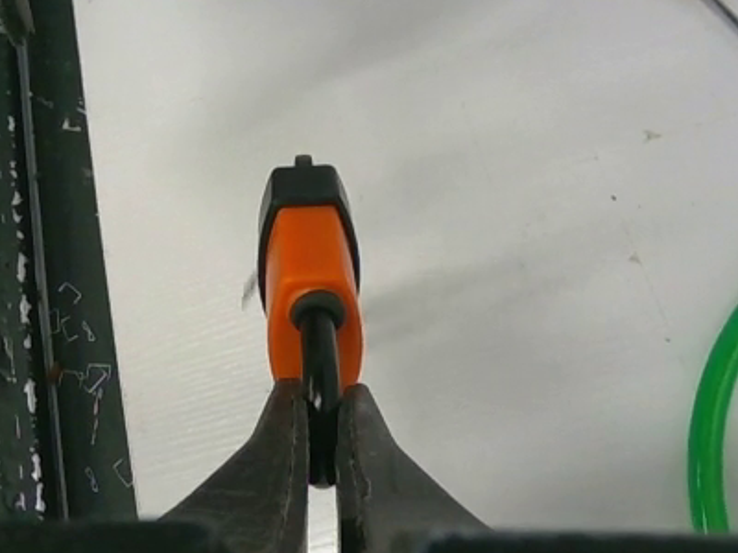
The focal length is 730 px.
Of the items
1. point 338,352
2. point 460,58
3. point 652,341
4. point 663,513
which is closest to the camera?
point 338,352

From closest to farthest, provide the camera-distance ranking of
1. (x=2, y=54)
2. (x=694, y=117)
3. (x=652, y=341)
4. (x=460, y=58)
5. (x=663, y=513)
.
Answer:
(x=663, y=513)
(x=652, y=341)
(x=694, y=117)
(x=460, y=58)
(x=2, y=54)

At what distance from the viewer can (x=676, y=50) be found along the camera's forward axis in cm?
34.9

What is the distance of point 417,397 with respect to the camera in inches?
12.04

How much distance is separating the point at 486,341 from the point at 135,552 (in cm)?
28.5

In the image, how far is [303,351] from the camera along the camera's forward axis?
0.455 ft

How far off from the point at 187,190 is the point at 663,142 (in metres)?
0.226

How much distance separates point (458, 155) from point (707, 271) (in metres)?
0.120

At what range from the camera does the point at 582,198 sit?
0.329 m

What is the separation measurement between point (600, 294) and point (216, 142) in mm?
202

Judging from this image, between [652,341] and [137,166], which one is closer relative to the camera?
[652,341]

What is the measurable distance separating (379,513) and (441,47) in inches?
12.83

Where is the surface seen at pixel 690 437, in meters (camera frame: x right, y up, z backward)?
(0.123, -0.062, -0.279)

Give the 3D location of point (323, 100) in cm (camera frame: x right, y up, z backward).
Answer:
(-2.3, 8.9, -37.1)

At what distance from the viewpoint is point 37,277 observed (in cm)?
37.2

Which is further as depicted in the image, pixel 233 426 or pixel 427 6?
pixel 427 6

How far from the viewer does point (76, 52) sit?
419mm

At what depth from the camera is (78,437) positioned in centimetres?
34.2

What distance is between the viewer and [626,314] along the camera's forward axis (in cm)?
30.6

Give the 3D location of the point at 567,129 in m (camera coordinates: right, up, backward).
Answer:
(0.091, 0.068, -0.343)

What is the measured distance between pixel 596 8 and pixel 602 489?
0.231 metres

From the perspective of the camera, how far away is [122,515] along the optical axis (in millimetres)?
323

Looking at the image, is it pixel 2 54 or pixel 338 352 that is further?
pixel 2 54
